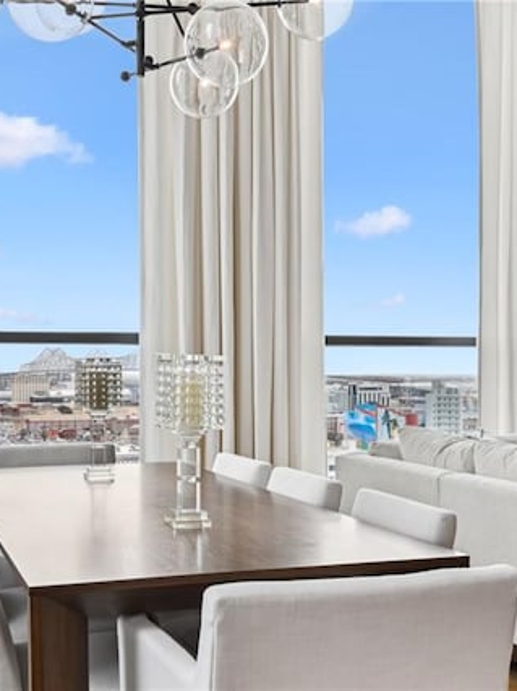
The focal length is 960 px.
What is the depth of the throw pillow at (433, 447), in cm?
369.0
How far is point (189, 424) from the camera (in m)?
2.127
